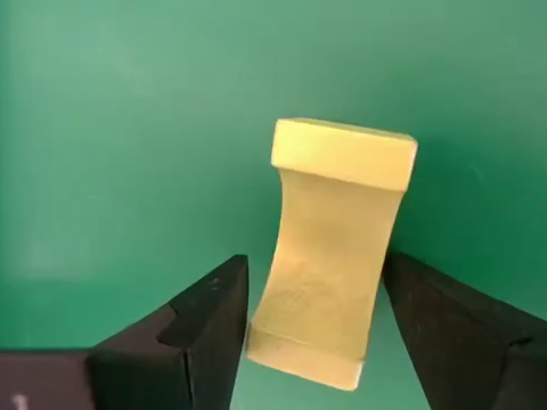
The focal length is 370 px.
Prompt: Tell me the distance from the viewpoint to the yellow block at pixel 328,253. Give it in cm. Format: JSON
Response: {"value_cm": 8.9}

Prompt: From where this photo was taken, how far away is the surface at 153,131? Give it in cm. Format: JSON
Response: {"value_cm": 11.6}

Prompt: The surface at 197,141 is how far from the camera? Give it in cm. Format: JSON
Response: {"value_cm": 11.2}

Prompt: how far away is the surface at 24,39 from the camera in this shot
Give it in cm. Format: JSON
Response: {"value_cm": 12.5}

